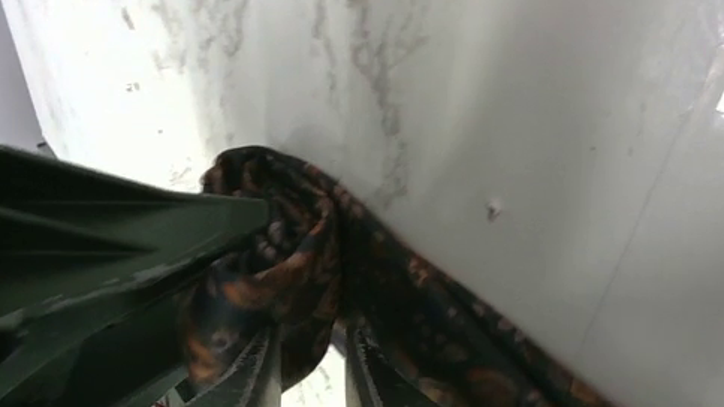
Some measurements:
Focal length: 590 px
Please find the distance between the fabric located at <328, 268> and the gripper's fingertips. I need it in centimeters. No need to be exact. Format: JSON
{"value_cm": 2}
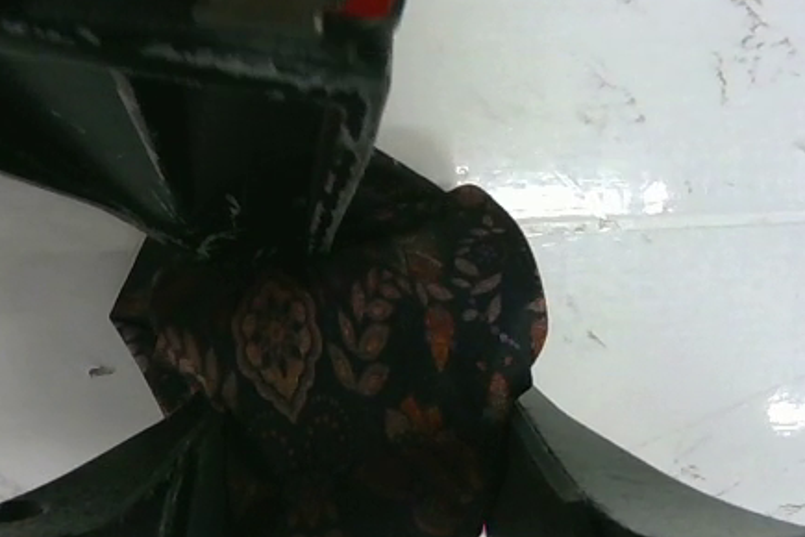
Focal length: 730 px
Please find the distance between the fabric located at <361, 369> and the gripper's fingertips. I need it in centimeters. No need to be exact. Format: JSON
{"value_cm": 4}
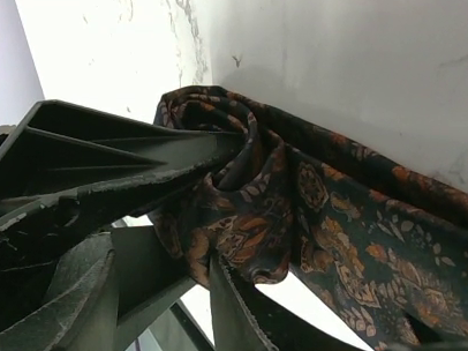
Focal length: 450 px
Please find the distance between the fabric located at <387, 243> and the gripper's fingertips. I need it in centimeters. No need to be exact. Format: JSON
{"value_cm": 7}
